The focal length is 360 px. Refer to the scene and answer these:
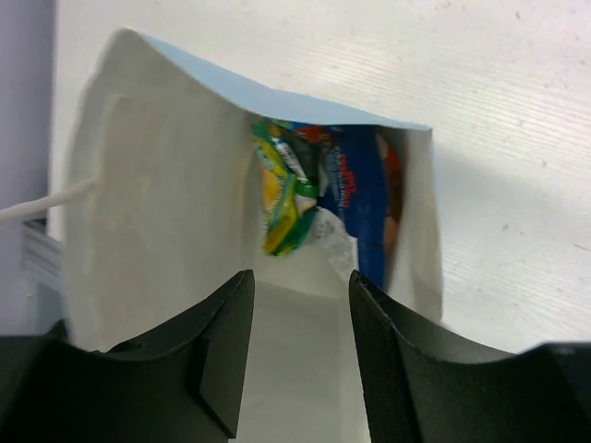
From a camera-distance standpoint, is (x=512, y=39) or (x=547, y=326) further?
(x=547, y=326)

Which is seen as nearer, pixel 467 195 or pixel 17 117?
pixel 467 195

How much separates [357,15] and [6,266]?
2.264 ft

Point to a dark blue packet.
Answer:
(360, 199)

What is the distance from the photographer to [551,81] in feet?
1.009

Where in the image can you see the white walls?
[157, 212]

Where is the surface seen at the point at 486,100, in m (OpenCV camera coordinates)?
(0.168, -0.116, 0.329)

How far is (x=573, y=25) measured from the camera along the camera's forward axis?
295 millimetres

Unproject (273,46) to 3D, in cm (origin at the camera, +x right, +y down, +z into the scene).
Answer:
(-3.2, -19.8, 39.6)

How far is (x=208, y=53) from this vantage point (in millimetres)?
431

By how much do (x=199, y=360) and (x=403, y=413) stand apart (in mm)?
42

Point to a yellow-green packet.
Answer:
[282,199]

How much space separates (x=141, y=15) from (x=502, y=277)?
522mm

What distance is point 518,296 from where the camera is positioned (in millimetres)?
353

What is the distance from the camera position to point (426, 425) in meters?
0.063

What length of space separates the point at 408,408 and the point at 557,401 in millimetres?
38

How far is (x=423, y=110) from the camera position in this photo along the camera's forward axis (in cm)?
35.1

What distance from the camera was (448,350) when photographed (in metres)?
0.068

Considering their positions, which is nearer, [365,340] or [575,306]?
[365,340]

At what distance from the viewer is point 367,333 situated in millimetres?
106
